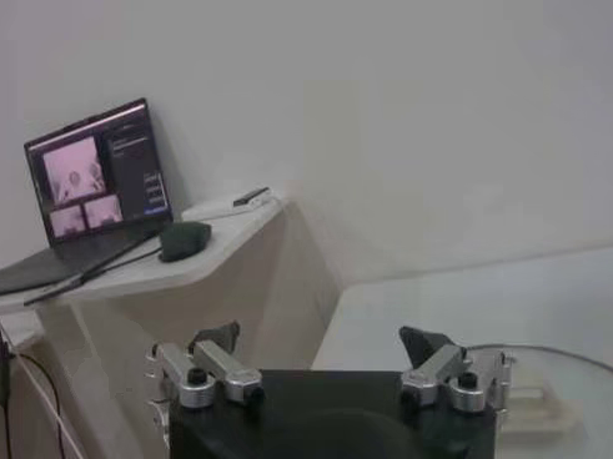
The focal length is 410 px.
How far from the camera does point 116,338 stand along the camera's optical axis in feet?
3.432

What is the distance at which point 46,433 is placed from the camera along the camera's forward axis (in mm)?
1248

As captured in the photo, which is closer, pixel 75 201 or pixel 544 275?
pixel 544 275

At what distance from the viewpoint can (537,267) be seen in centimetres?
64.5

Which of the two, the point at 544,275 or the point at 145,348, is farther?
the point at 145,348

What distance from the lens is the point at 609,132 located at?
60.2cm

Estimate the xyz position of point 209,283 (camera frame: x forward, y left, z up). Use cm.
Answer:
(90.8, 21.6, -12.0)

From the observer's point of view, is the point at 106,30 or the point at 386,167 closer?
the point at 386,167

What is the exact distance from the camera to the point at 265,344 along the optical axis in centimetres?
91.8

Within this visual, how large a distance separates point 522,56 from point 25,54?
3.089ft

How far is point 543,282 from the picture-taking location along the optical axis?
0.603 metres

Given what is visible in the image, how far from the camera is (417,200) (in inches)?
28.14

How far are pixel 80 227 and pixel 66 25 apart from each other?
1.340ft

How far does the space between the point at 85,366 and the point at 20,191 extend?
0.491 metres

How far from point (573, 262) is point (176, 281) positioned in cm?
58.1

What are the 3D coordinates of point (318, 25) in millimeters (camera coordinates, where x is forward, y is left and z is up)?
(670, -20, 333)

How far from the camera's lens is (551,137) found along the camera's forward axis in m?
0.626

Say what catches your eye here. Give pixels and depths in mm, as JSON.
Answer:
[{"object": "laptop", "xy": [90, 175], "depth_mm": 861}]
